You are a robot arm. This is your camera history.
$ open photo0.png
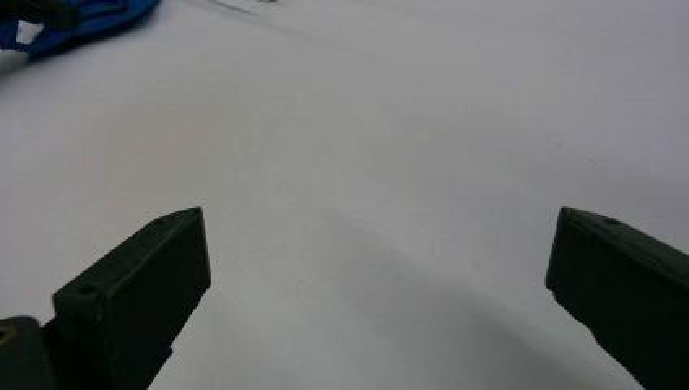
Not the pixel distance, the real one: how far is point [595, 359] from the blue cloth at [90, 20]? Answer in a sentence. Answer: It comes to 47.3cm.
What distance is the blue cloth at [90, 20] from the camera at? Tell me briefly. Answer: Roughly 35.3cm from the viewpoint.
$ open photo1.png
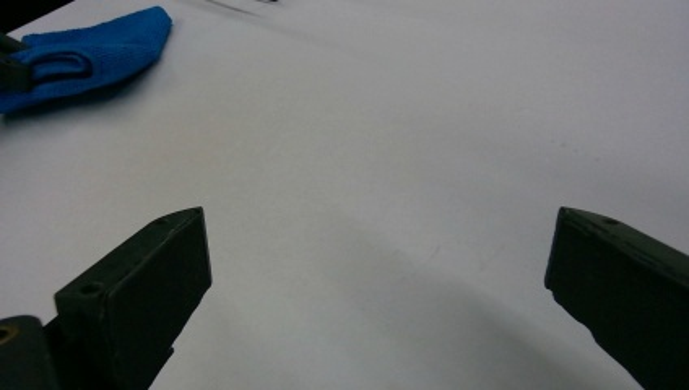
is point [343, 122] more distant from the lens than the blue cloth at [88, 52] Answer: No
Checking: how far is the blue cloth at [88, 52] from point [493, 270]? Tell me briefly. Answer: Around 31.4cm.
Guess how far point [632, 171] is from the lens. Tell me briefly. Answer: 14.9cm, roughly.
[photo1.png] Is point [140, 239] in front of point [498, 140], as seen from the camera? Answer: Yes
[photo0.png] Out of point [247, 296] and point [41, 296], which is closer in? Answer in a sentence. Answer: Point [247, 296] is in front.
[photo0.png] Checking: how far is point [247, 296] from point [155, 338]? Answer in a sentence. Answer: It comes to 8.4cm.
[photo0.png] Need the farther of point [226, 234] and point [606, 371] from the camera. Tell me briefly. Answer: Looks like point [226, 234].
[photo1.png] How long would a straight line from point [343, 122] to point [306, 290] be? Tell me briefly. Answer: Around 10.3cm, point to point.
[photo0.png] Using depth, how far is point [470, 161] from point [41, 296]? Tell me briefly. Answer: ~22.4cm
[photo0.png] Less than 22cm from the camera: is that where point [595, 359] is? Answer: Yes
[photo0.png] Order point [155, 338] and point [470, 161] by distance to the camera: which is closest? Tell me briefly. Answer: Point [155, 338], it seems.
